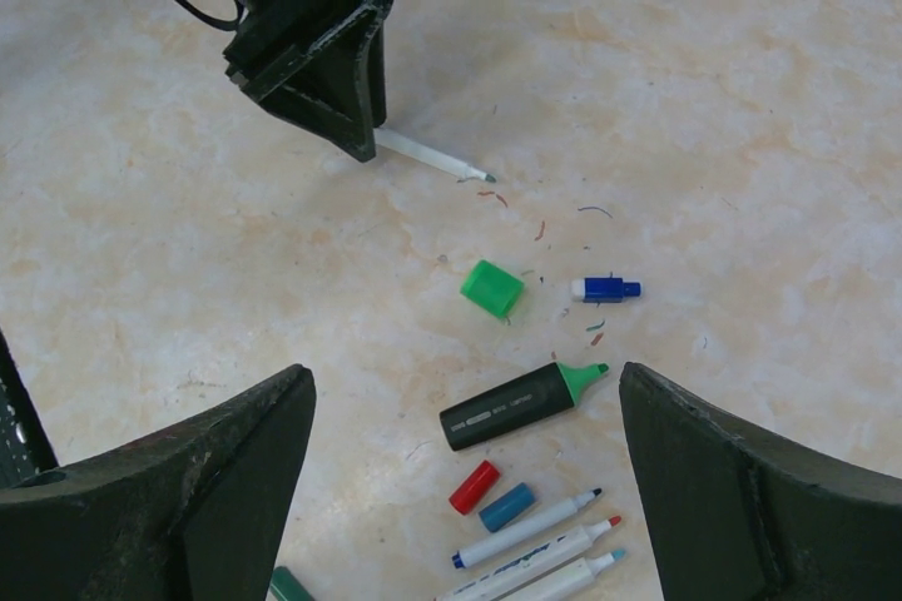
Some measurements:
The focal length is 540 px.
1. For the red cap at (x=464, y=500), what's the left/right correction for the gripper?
left by 0.005 m
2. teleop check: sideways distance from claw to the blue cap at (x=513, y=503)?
right by 0.021 m
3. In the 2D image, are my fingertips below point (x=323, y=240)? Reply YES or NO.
YES
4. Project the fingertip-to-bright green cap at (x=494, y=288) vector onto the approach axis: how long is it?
~0.137 m
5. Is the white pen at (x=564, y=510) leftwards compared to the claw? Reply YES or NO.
NO
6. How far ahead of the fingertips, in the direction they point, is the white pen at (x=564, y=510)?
~0.022 m
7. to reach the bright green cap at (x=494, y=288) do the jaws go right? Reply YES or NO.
YES
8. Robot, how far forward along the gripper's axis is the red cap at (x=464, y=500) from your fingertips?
~0.028 m
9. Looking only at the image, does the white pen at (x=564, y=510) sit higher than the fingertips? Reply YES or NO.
NO
